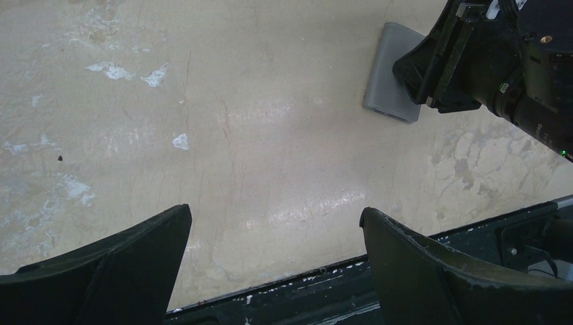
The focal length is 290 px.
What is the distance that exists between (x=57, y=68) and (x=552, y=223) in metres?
0.663

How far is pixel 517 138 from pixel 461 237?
175mm

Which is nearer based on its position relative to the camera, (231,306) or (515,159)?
(231,306)

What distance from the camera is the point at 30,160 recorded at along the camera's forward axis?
27.2 cm

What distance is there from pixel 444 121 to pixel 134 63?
0.385 metres

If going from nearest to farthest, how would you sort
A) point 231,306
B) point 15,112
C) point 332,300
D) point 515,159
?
point 15,112 → point 231,306 → point 332,300 → point 515,159

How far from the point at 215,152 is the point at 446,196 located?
0.320m

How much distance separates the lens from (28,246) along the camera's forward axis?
0.277 metres

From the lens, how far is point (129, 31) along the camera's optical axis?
0.286m

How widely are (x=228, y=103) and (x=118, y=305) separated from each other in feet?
0.841

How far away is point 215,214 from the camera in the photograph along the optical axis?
0.322 metres

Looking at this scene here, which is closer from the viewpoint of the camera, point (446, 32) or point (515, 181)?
point (446, 32)

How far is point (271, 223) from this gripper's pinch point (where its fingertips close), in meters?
0.198

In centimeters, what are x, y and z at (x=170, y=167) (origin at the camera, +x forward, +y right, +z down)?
(30.6, -12.7, 0.3)

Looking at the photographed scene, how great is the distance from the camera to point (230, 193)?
325 mm

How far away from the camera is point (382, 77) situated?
347 mm

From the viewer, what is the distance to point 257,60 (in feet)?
1.054

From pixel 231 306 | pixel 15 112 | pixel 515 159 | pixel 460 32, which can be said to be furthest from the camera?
pixel 515 159

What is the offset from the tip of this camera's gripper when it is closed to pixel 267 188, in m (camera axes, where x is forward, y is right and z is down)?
(0.188, -0.019, 0.003)

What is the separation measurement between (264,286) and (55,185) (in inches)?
9.59

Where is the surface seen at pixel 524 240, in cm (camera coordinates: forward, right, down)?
(43.5, 35.5, 11.5)

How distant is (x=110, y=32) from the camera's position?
0.281m

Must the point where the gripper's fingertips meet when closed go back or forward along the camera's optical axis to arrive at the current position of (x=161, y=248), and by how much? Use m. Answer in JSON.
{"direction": "back", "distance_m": 0.034}

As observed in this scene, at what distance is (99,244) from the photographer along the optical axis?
92mm

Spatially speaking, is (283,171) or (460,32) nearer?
(460,32)

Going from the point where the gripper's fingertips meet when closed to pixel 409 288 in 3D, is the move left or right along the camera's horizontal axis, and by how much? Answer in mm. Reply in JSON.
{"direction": "right", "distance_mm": 45}

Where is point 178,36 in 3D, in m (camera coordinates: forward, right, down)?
(0.298, -0.116, -0.133)
